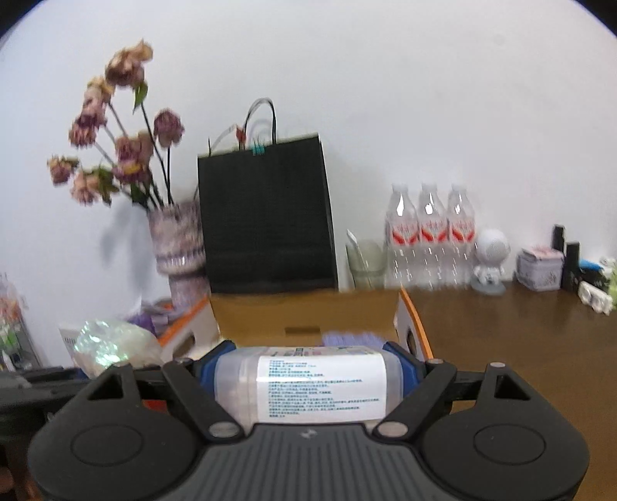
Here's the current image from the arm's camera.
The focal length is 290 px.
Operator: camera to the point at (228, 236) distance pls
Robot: 54.0 centimeters
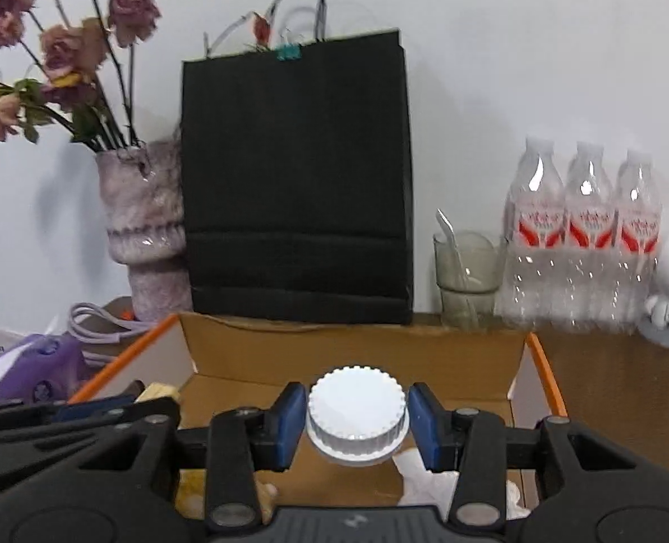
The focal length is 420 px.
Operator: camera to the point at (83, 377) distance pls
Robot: 35.9 centimeters
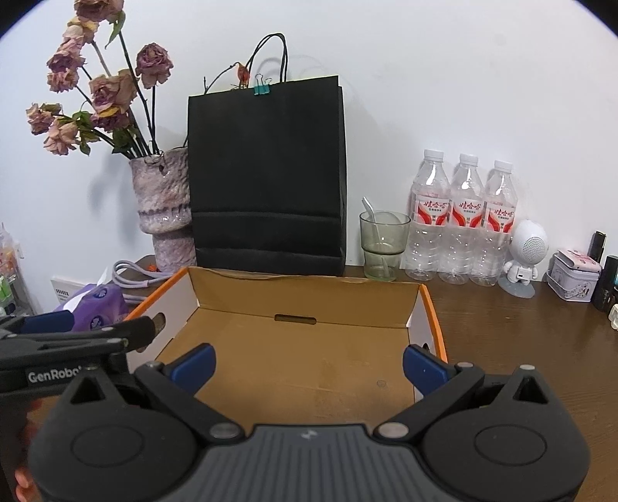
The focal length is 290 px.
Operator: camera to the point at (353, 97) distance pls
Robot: 41.4 centimeters
